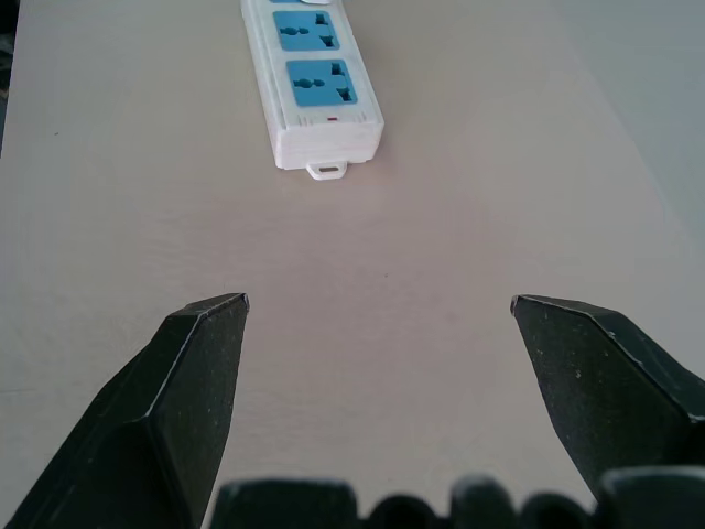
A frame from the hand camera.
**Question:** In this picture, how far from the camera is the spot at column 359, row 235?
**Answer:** 0.253 m

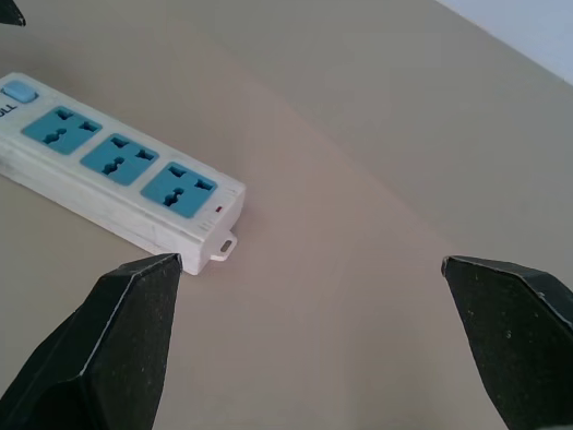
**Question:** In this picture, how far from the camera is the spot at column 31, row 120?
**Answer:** 0.261 m

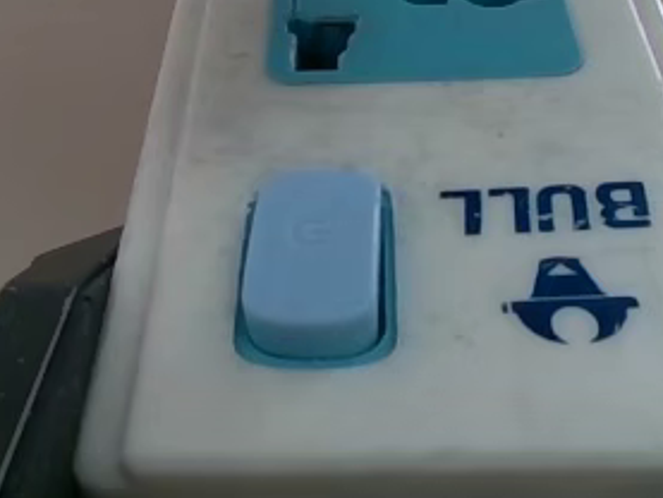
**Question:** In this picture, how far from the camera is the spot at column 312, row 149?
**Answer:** 0.087 m

